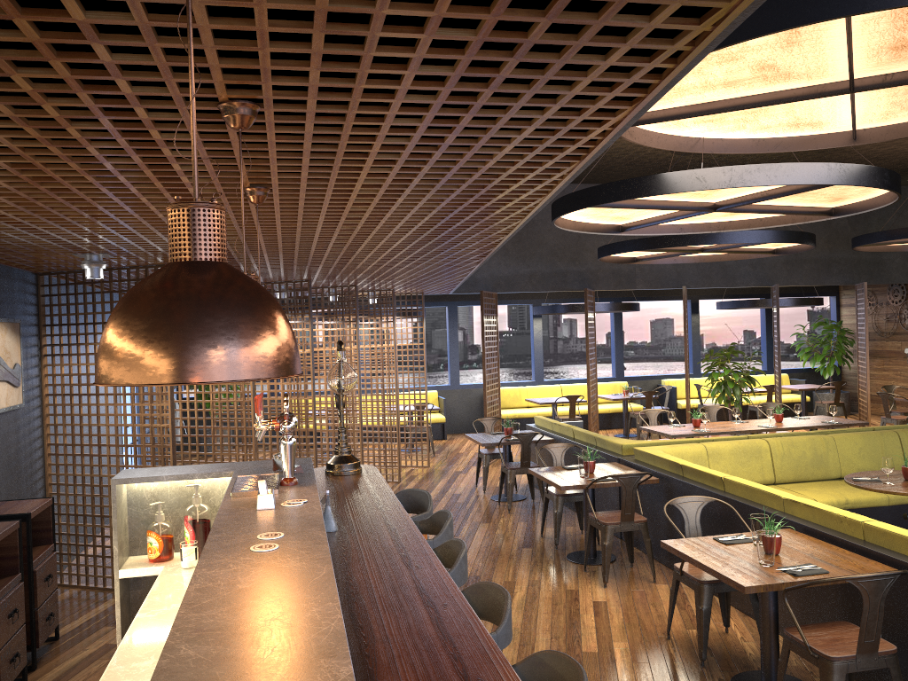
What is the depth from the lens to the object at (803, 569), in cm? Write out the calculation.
Opposite edges: (777, 570), (828, 573)
Physical span across the line of sight ≈ 26.8 cm
Apparent span = √((828 - 777)² + (573 - 570)²) = 51 px
Focal length ≈ 790 px
Distance = focal length · physical span / apparent span = 790 · 26.8 / 51 = 415.1 cm
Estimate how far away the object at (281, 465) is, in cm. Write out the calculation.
Opposite edges: (273, 455), (302, 472)
Physical span across the line of sight ≈ 17.1 cm
Apparent span = √((302 - 273)² + (472 - 455)²) = 34 px
Distance = focal length · physical span / apparent span = 790 · 17.1 / 34 = 397.3 cm
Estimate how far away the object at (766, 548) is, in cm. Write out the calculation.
Opposite edges: (765, 530), (763, 566)
Physical span across the line of sight ≈ 19.5 cm
Apparent span = √((765 - 763)² + (566 - 530)²) = 36 px
Distance = focal length · physical span / apparent span = 790 · 19.5 / 36 = 427.9 cm
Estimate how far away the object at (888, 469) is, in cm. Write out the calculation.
Opposite edges: (889, 457), (886, 484)
Physical span across the line of sight ≈ 21.3 cm
Apparent span = √((889 - 886)² + (484 - 457)²) = 27 px
Distance = focal length · physical span / apparent span = 790 · 21.3 / 27 = 623.2 cm
